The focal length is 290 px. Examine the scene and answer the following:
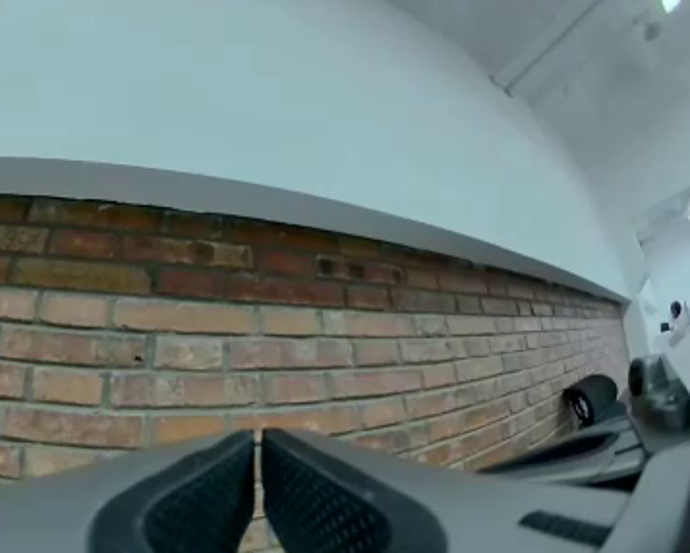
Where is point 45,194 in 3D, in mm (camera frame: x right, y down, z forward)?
(-434, -136, 280)

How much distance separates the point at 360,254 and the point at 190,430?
474mm

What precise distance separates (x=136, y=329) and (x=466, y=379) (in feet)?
2.38

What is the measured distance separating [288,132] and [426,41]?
4.482 ft

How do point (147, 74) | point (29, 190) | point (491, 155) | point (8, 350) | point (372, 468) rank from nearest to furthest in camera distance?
point (372, 468) < point (8, 350) < point (29, 190) < point (147, 74) < point (491, 155)

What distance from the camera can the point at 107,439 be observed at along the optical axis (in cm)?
27.1

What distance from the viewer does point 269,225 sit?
1.776 ft

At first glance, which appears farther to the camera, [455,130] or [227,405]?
[455,130]

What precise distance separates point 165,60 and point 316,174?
344 mm

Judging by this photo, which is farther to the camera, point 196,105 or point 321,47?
point 321,47

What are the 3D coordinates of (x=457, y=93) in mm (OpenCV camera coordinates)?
(481, -718, 1105)

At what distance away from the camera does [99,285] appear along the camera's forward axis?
33.3 cm

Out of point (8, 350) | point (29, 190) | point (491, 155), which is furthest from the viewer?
point (491, 155)

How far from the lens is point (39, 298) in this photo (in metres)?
0.27

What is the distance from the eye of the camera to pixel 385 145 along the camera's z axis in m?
0.61

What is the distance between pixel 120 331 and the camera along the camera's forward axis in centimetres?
33.3

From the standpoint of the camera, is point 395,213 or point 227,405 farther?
point 395,213

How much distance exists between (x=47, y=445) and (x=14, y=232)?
343mm

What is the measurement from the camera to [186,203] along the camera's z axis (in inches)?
15.75

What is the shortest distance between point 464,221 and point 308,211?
381mm

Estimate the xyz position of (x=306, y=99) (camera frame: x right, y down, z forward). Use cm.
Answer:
(-5.9, -34.8, 53.0)

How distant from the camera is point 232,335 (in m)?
0.43

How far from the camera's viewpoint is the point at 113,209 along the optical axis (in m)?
0.38
